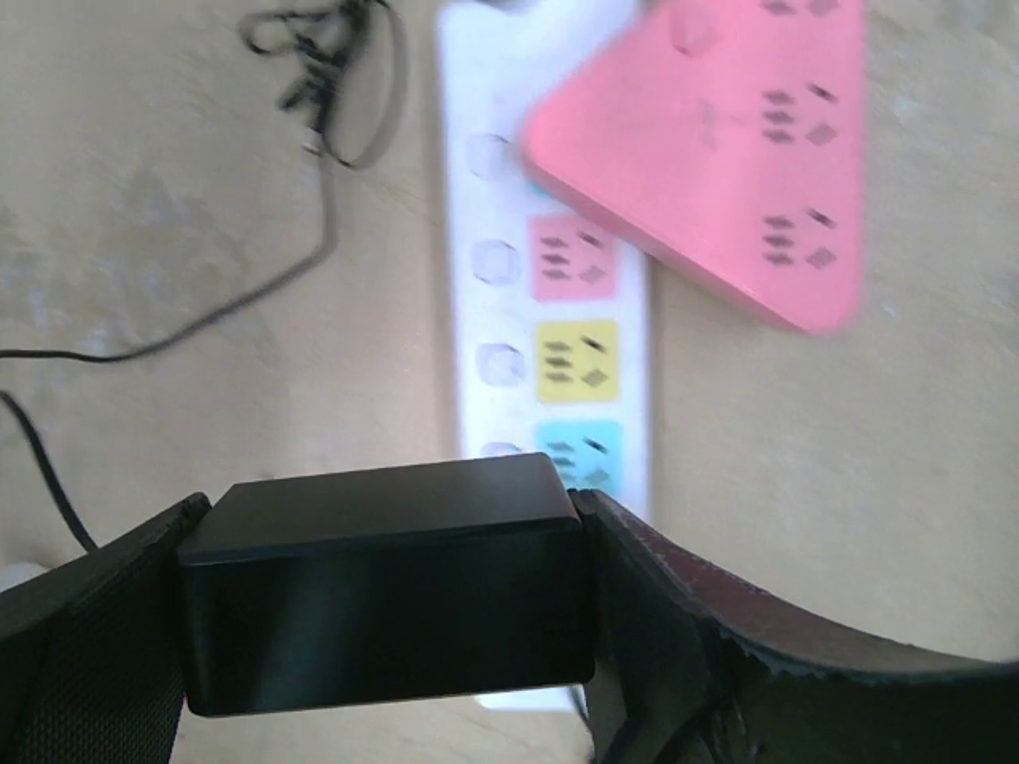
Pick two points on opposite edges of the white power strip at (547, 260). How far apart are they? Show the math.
True size ≈ 7.7 cm
Endpoints: (451, 264), (645, 256)
Size in the image = sqrt((645 - 451)^2 + (264 - 256)^2) = 194 px
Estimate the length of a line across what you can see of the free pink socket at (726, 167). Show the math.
True size ≈ 11.4 cm
Endpoints: (527, 167), (862, 167)
Size in the image = 862 - 527 = 335 px
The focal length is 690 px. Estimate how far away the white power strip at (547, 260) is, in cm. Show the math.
Distance = focal length * true size / size in the image = 690 * 7.7 / 194 = 27.4 cm
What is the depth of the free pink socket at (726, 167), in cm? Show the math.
Distance = focal length * true size / size in the image = 690 * 11.4 / 335 = 23.5 cm
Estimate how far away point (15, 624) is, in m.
0.077
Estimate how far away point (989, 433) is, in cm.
29.2
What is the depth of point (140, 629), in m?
0.103
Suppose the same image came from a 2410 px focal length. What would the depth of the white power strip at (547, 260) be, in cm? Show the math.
Distance = focal length * true size / size in the image = 2410 * 7.7 / 194 = 95.7 cm
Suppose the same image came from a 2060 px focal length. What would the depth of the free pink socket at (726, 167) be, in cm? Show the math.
Distance = focal length * true size / size in the image = 2060 * 11.4 / 335 = 70.1 cm
